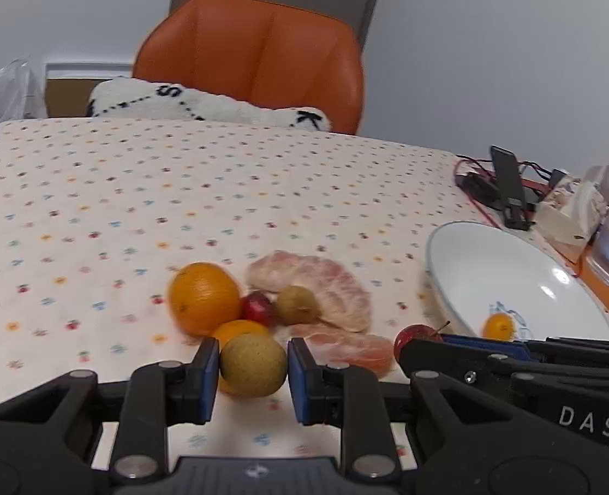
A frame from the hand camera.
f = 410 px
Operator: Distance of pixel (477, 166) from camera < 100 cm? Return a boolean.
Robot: True
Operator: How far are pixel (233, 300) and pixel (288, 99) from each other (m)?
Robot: 0.677 m.
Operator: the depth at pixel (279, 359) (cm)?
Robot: 14.3 cm.
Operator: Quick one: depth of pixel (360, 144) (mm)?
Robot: 575 mm.
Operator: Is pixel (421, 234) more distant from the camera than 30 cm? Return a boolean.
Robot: True
